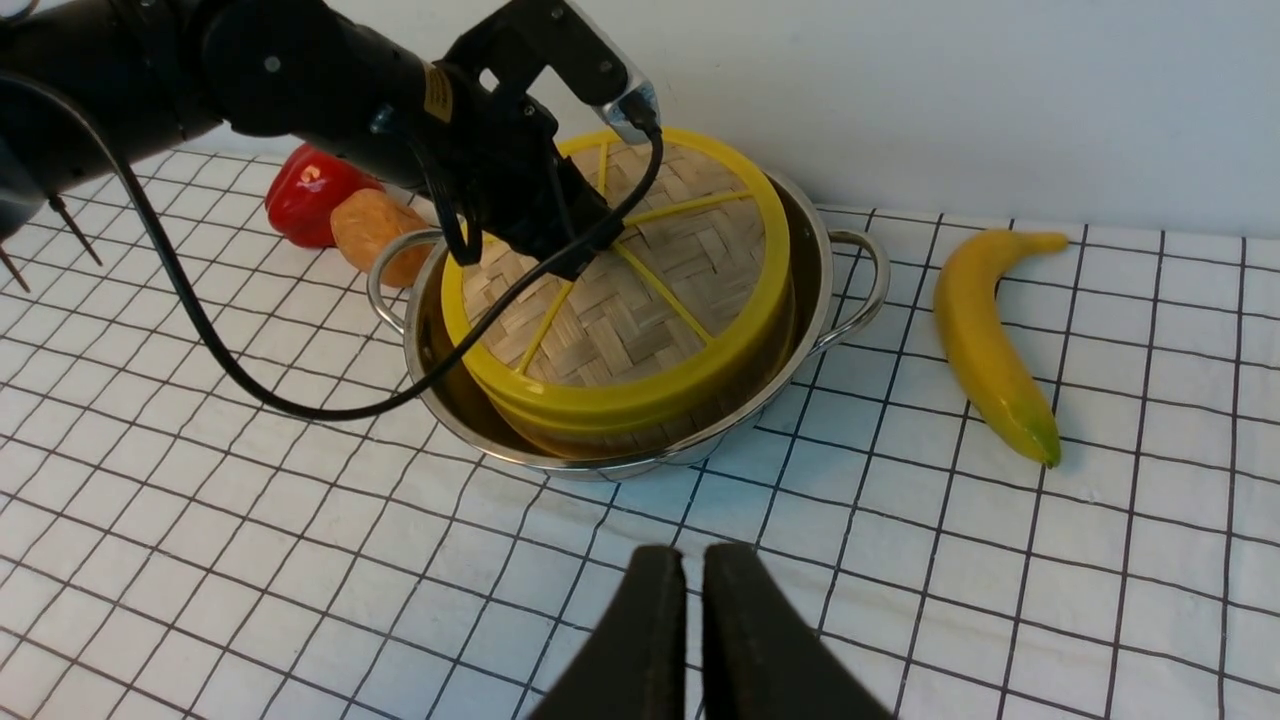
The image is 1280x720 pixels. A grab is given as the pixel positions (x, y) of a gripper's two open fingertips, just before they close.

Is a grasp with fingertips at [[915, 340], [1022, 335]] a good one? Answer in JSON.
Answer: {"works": true}

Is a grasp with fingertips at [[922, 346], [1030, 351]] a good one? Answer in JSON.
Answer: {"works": true}

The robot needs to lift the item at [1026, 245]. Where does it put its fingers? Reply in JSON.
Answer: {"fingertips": [[917, 331], [1020, 338]]}

